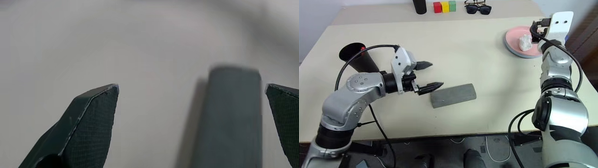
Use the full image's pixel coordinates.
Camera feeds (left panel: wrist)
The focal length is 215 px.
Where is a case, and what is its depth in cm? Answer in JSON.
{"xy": [229, 131], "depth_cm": 18.2}
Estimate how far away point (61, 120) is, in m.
0.066
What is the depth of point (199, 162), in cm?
16.8
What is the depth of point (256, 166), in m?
0.165
